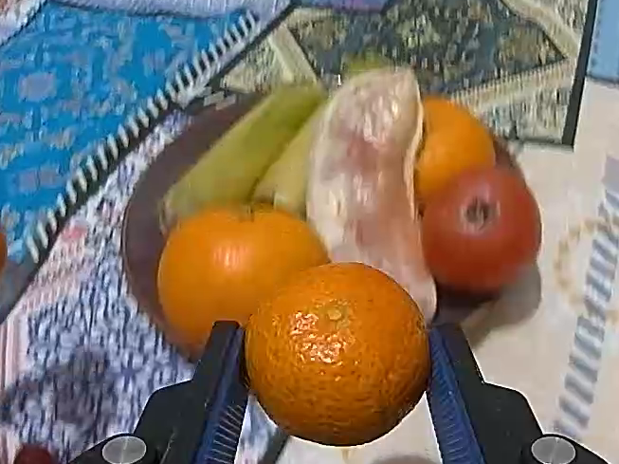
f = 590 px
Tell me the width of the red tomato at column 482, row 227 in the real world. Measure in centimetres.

About 4.6 cm across.

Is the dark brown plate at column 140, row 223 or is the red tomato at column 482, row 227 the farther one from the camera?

The dark brown plate is deeper.

